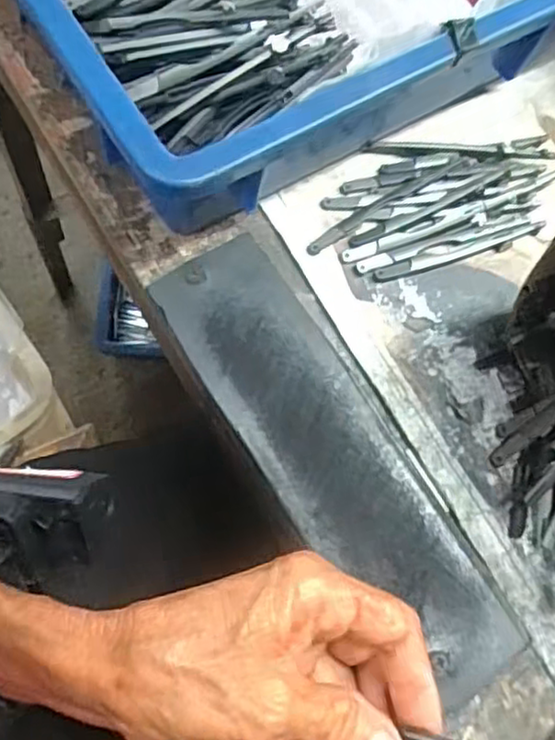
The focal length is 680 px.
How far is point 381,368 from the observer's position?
329 mm

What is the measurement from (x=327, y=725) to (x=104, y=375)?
76.7 centimetres

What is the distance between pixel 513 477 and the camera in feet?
1.055

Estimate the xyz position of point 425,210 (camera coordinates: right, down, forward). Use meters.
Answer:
(0.077, -0.084, 0.354)

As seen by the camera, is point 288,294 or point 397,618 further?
point 288,294

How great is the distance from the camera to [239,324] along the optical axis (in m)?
0.313

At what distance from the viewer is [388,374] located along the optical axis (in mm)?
328

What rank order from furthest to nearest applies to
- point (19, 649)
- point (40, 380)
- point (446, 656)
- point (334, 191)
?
point (40, 380)
point (334, 191)
point (446, 656)
point (19, 649)

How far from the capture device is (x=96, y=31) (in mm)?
298

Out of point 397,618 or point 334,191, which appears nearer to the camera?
point 397,618

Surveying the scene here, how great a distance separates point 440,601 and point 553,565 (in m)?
0.058

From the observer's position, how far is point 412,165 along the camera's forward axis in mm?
362

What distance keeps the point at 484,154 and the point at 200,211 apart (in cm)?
16.0

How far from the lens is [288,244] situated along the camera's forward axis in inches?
13.50

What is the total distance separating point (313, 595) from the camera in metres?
0.233

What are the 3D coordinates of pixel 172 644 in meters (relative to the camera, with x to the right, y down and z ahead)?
(-0.033, 0.083, 0.216)

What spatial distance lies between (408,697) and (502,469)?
11.6cm

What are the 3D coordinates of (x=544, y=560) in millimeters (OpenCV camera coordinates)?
(114, 80, 310)

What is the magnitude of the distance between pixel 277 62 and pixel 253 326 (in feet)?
0.390

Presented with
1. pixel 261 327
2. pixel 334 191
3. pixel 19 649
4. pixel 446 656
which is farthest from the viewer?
pixel 334 191

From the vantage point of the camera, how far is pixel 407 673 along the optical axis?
0.246m

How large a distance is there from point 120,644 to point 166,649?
15 millimetres

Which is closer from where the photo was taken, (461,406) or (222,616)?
(222,616)
